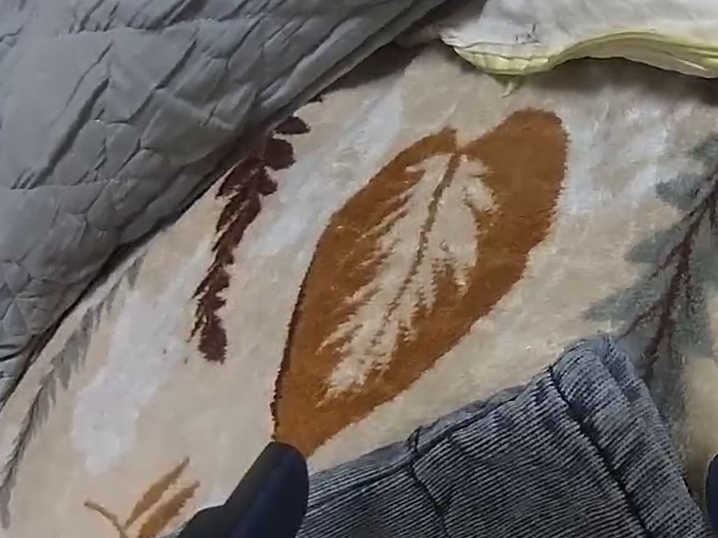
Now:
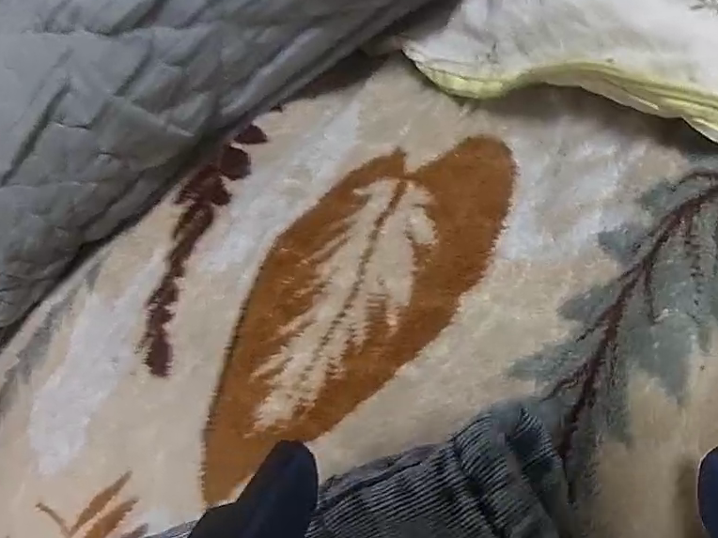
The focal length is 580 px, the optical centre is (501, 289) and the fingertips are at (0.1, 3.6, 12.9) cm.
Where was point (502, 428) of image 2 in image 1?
[597, 353]
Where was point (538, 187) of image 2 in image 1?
[591, 150]
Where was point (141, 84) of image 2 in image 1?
[184, 76]
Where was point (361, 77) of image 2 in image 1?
[399, 66]
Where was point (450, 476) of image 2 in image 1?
[550, 404]
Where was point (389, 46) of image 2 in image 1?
[425, 36]
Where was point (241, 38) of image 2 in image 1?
[283, 29]
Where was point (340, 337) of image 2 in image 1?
[409, 301]
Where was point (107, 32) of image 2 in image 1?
[149, 26]
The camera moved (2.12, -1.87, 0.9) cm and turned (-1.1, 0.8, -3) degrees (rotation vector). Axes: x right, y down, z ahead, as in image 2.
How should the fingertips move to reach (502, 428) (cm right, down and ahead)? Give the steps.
Match in image 1: (597, 353)
Lens distortion: small
Corrected for the turn = (597, 353) rotated by (1.1, -0.8, 3) degrees = (585, 346)
Shift in x = 585 - 502 = 83 px
Pixels from centre = 585 - 501 = 84 px
Depth = (focal length · move right - pixels from centre · move ahead) / shift = (580 · 2.12 - 84 · 0.9) / 83 = (1229.6 - 75.6) / 83 = 1154 / 83 = 13.9 cm
Right of the camera = (x - centre x) · depth / focal length = (502 - 501) · 13.9 / 580 = 0.0 cm
Down from the camera = (y - centre y) · depth / focal length = (428 - 289) · 13.9 / 580 = 3.3 cm
Offset = (right, down, depth) - fingertips = (0.0, 3.3, 13.9) - (0.1, 3.6, 12.9) = (-0.1, -0.3, 1.0) cm
Would the fingertips close on that exact spot? maybe
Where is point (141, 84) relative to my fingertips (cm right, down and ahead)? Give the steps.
Match in image 1: (184, 76)
Lens distortion: too large to triangulate
Estimated depth ≈ 23.3 cm
Right of the camera ≈ -17.8 cm
Down from the camera ≈ -10.2 cm
Offset = (right, down, depth) - fingertips = (-17.8, -10.2, 23.3) - (0.1, 3.6, 12.9) = (-17.9, -13.8, 10.4) cm
Would the fingertips close on that exact spot? no
